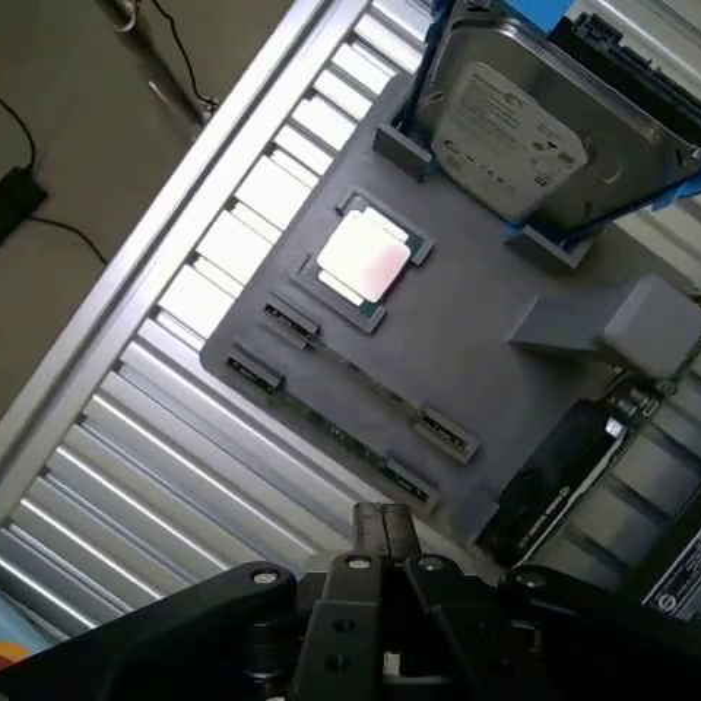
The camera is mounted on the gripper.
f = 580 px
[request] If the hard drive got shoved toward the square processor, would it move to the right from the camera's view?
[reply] no
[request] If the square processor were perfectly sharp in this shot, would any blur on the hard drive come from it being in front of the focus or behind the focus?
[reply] in front of the focus
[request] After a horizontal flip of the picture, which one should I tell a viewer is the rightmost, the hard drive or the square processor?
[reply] the square processor
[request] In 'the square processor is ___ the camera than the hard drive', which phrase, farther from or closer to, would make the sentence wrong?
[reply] closer to
